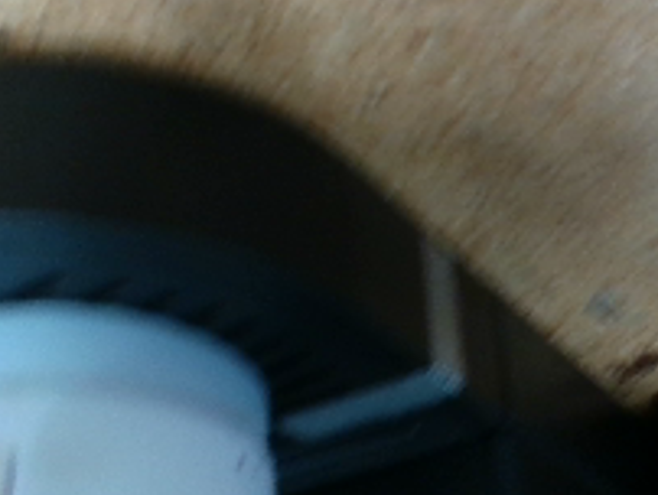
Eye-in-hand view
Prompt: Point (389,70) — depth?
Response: roughly 14.7 cm

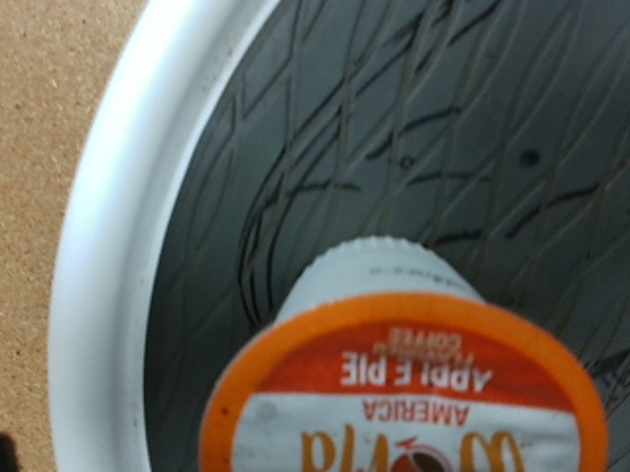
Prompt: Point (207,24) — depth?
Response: roughly 9.7 cm

